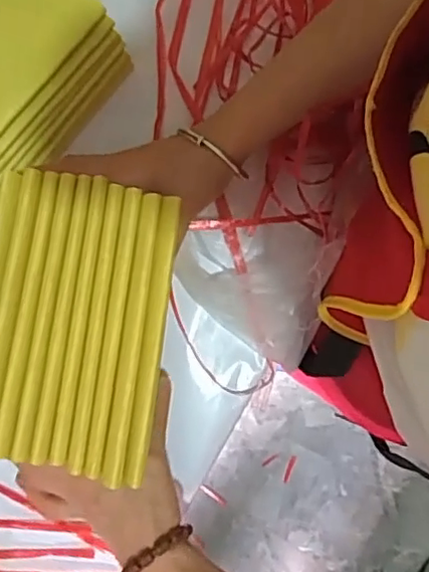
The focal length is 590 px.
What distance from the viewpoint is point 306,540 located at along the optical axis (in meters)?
1.333

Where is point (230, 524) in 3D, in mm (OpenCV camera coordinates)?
(34, 478, 1322)

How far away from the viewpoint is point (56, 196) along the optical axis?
341 mm

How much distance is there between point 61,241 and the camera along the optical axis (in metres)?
0.339

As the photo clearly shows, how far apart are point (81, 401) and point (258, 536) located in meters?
1.103

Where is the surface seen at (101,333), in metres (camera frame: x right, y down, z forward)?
(-0.063, 0.023, 0.339)

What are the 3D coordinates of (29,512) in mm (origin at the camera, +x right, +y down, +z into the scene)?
(-132, 155, 453)

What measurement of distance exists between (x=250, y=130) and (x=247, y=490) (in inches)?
42.69

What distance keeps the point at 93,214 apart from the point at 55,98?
105mm

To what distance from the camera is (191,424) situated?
472 millimetres

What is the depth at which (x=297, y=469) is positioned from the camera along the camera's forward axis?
134.2cm

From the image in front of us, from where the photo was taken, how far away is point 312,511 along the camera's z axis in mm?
1332

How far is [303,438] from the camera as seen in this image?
134.8 cm

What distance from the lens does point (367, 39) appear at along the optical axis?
0.344 meters

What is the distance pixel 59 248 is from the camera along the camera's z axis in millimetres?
339

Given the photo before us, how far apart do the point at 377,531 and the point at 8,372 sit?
121.0cm

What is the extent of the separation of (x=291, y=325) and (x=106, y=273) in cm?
14.1
